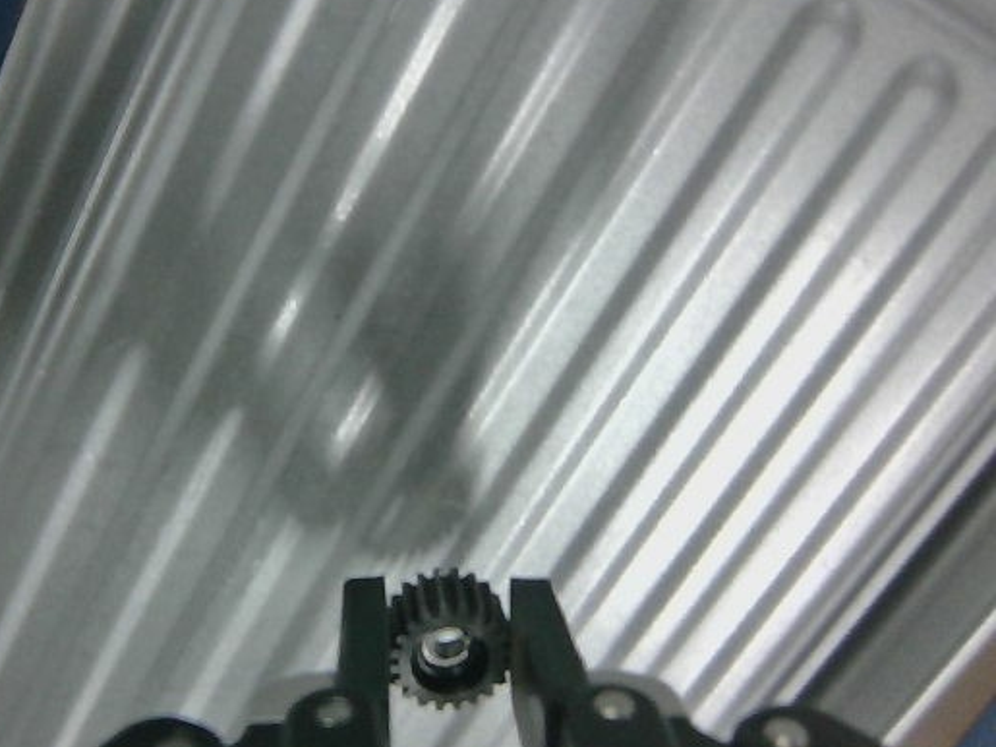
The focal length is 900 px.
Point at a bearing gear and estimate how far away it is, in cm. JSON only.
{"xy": [447, 622], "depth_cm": 13.9}
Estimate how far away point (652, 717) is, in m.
0.111
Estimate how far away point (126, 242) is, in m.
0.154
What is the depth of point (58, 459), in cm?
16.6
